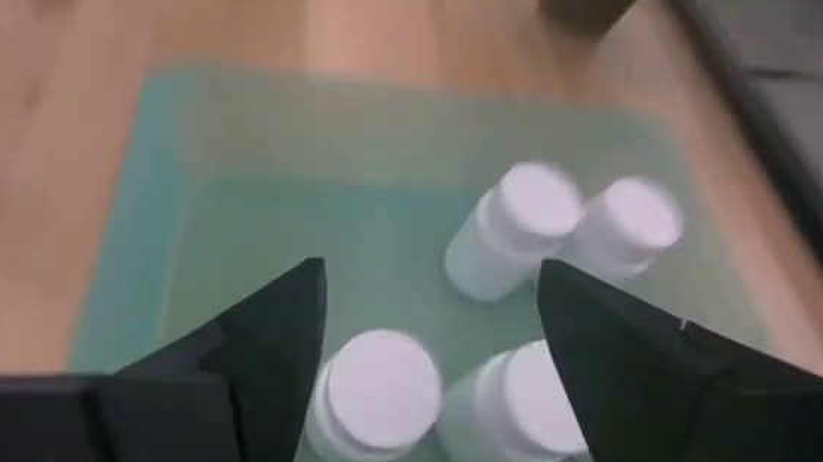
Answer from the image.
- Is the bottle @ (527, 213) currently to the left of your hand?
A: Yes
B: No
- B
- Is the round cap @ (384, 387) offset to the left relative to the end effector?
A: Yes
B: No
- A
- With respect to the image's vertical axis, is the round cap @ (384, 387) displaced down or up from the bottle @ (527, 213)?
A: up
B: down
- B
